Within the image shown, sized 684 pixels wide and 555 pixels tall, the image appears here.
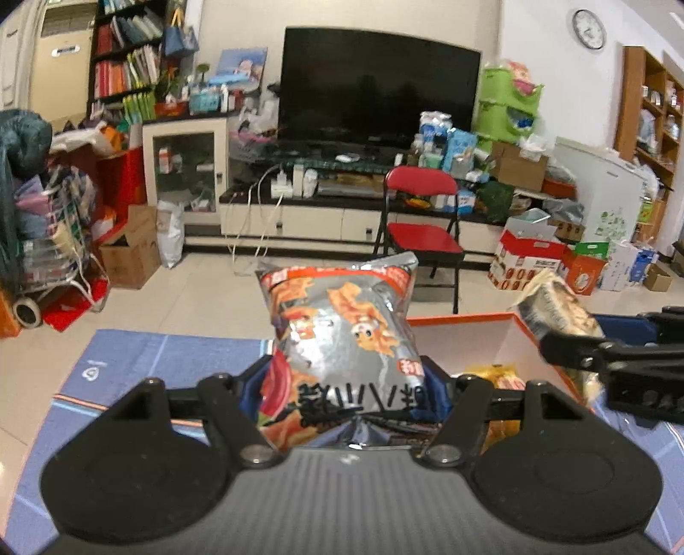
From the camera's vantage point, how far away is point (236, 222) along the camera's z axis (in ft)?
4.570

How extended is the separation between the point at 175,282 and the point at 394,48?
1.537 metres

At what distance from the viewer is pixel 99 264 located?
3.576 ft

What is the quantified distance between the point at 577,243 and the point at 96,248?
93.51 inches

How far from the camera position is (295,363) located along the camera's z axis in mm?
113

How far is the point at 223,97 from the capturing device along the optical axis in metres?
1.221

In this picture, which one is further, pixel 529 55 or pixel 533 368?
pixel 529 55

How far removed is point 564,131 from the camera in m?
1.712

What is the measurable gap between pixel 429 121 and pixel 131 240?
1486 mm

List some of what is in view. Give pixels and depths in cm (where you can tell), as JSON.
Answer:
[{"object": "cookie packet", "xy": [556, 299]}, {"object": "red folding chair", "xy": [425, 238], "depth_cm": 119.1}, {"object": "low cabinet", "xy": [306, 222], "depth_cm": 141.1}, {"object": "orange box", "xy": [462, 320], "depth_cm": 34.9}]

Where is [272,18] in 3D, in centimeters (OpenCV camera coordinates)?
(-49.5, -162.1, 139.5)

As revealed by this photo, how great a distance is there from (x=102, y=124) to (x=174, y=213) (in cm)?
60.9

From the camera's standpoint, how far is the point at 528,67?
4.955 ft

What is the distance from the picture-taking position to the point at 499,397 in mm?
88

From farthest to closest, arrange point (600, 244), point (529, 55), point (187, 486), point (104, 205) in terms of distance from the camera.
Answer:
point (529, 55) > point (600, 244) > point (104, 205) > point (187, 486)

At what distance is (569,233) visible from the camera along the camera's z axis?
1.457m

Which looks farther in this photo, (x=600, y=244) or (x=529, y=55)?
(x=529, y=55)

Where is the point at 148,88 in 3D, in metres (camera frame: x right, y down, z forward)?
(-1.169, -1.113, 1.273)
